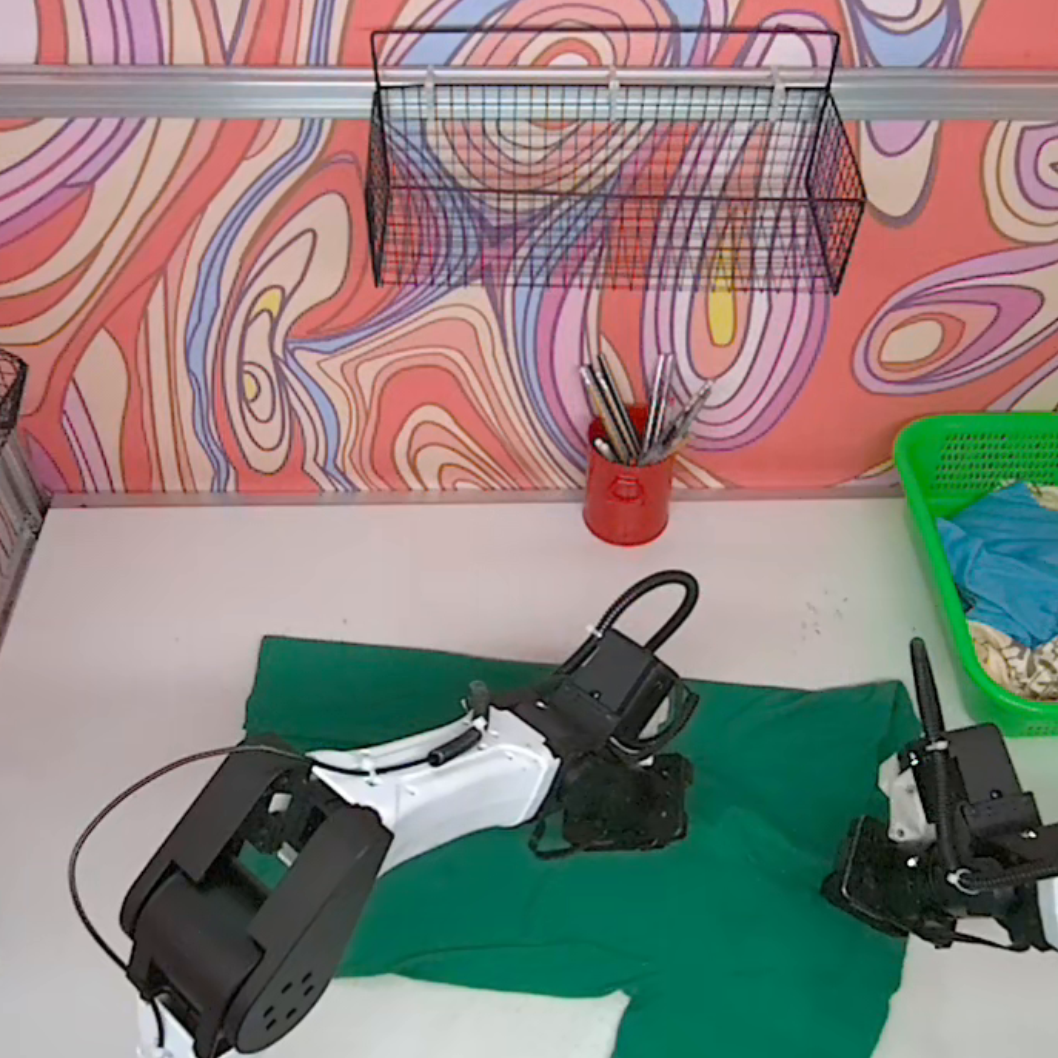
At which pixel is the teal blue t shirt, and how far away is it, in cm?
(1026, 567), 111.0 cm
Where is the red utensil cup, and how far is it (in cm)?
(626, 502), 116.3 cm
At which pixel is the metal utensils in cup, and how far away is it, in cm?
(633, 433), 117.6 cm
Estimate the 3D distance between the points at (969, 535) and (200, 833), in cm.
84.4
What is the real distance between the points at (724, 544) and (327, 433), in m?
0.444
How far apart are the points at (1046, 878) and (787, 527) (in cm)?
62.7
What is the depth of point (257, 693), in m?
1.061
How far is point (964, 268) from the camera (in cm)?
107.8
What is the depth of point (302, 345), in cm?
114.1
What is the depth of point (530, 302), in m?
1.114
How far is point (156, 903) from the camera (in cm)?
54.2
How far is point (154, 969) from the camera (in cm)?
54.6
